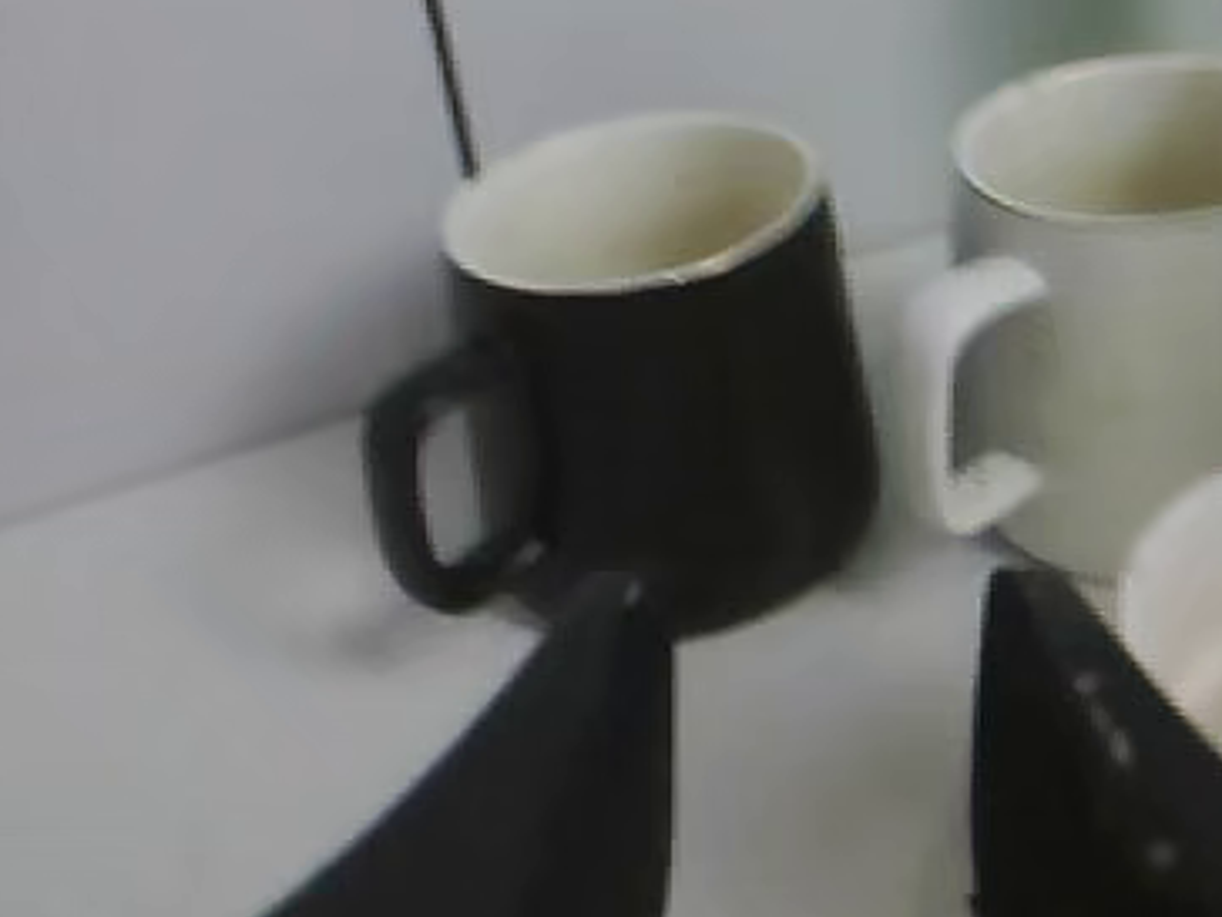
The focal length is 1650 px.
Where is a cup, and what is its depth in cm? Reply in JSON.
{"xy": [652, 371], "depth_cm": 32.3}
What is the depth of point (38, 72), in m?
0.387
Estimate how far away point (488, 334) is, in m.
0.330
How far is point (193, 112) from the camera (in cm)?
40.5
